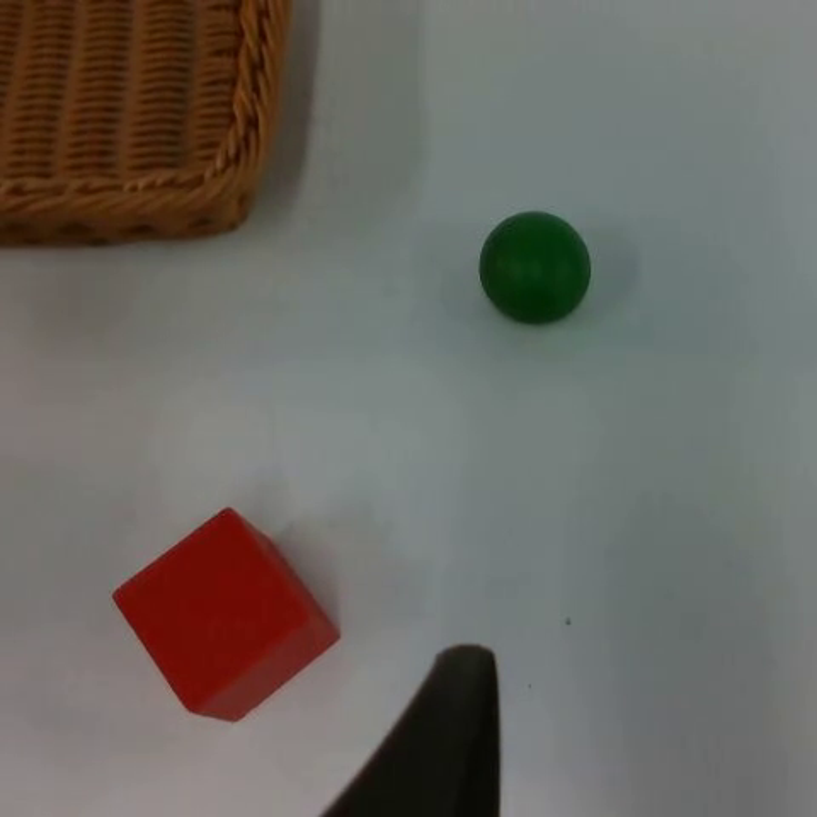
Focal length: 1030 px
For someone being photographed and looking back at this camera, is the green ball on their left or right?
Left
As a shutter curtain closes across the frame starting from the right, which is hidden last, the green ball or the red cube at (227,611)?
The red cube
Counting pixel columns from the left edge, does the red cube at (227,611) come before the middle column?
Yes
If objects in the photo were listed from top to bottom, which of the green ball or the red cube at (227,611) would come earlier?
The green ball
